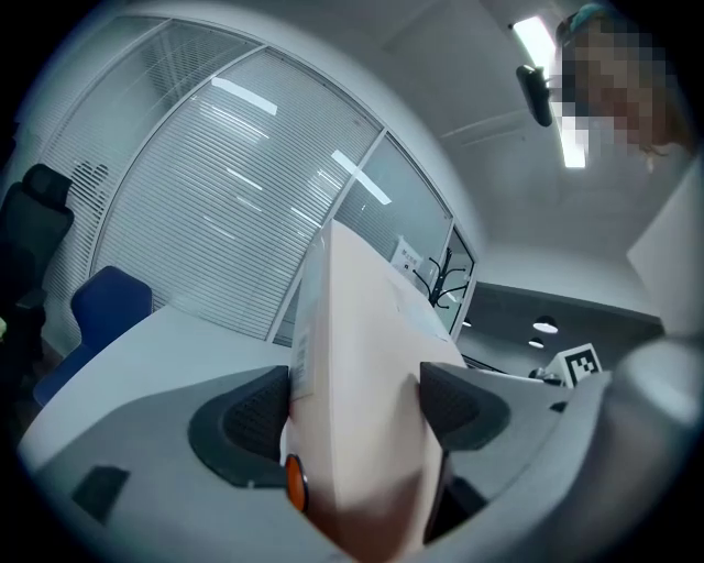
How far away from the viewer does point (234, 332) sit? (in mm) 685 millimeters
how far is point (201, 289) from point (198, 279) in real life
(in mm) 48 millimeters
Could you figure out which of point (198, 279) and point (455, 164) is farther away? point (455, 164)
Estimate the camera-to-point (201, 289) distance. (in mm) 604 millimeters
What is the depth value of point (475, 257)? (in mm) 1902 millimeters
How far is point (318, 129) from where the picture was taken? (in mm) 750 millimeters
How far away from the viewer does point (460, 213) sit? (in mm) 1565 millimeters
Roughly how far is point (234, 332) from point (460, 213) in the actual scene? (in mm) 2208 millimeters
